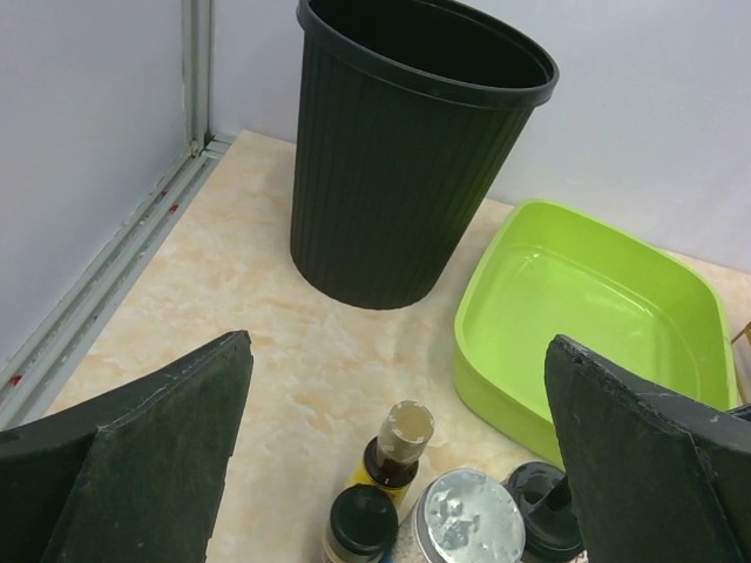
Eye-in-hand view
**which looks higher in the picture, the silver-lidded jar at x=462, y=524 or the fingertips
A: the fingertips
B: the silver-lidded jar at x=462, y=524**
A

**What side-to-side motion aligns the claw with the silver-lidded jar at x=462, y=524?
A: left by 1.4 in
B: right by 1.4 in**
B

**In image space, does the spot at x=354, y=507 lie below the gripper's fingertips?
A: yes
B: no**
A

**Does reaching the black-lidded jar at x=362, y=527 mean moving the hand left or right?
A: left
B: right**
A

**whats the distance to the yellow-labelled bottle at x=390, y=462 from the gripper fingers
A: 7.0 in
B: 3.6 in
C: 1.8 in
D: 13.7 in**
A

